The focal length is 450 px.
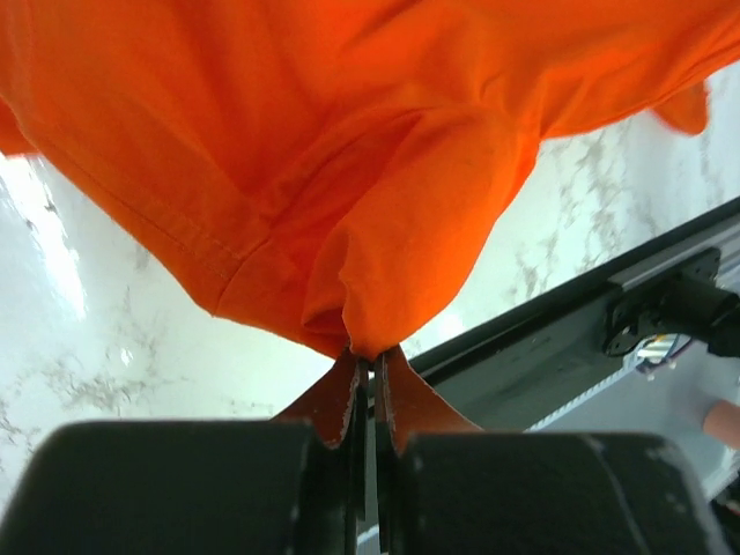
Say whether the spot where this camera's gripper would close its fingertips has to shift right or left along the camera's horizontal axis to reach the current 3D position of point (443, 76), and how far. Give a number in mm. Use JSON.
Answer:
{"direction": "right", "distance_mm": 38}

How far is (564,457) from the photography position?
32mm

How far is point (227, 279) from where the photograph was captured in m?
0.18

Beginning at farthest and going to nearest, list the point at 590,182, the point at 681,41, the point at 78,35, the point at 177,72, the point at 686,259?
the point at 686,259
the point at 590,182
the point at 681,41
the point at 177,72
the point at 78,35

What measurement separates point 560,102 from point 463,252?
0.16m

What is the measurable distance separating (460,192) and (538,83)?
13.0cm

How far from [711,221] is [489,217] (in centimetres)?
47.7

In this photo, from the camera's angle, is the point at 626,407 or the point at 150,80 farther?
the point at 626,407

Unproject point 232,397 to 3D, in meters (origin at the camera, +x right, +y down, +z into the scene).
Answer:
(-0.095, 0.078, 0.300)

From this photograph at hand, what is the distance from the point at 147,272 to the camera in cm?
24.9

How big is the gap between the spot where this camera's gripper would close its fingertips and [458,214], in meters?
0.07

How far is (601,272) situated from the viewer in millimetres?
457

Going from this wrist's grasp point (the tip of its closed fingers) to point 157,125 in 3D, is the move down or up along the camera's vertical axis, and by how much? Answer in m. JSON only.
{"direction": "up", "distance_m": 0.085}

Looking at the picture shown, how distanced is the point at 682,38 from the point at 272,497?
0.37 metres

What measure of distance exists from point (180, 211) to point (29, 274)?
9.8cm

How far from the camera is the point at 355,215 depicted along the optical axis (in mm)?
171

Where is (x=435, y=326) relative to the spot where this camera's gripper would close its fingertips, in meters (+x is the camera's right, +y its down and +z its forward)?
(0.049, 0.020, 0.219)

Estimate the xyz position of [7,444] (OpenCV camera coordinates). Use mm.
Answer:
(-200, 89, 243)

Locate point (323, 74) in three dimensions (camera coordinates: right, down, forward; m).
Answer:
(-0.027, -0.105, 0.230)

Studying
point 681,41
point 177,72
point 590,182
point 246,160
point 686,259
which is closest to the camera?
point 177,72

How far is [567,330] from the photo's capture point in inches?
17.88

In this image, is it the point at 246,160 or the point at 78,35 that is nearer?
the point at 78,35

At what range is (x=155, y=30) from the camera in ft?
0.64

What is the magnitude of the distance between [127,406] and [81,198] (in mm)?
124

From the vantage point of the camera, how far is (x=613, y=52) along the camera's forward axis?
282mm

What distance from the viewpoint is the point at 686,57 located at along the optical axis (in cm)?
29.0

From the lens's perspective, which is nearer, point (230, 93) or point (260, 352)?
point (230, 93)
